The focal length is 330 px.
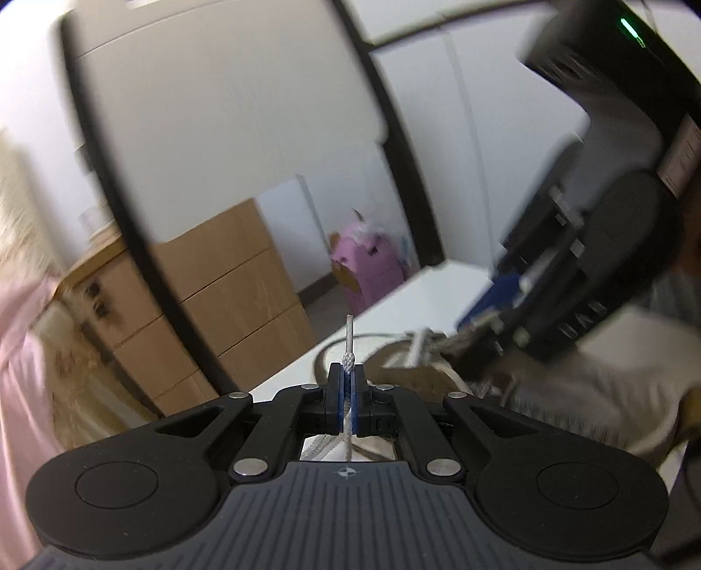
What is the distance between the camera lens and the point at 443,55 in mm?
452

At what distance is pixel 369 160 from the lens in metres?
0.792

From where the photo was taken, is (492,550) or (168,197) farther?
(168,197)

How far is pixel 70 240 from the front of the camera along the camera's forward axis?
28.29 inches

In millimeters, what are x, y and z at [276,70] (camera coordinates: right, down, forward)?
(-76, -243, 292)

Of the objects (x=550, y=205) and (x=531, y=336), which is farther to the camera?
(x=550, y=205)

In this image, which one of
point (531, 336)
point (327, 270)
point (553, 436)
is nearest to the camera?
point (553, 436)

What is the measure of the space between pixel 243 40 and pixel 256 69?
4.2cm

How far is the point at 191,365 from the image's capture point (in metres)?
0.625

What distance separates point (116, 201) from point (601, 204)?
1.137 ft

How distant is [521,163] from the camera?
0.475 meters

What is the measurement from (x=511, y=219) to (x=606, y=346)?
38.5 centimetres

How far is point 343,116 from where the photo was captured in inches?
13.47

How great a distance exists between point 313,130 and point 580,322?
322 mm

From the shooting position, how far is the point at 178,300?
0.952ft

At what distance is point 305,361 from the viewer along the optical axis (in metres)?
0.370

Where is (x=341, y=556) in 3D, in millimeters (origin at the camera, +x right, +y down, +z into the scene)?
(-1, 40, 39)

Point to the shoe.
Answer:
(421, 368)
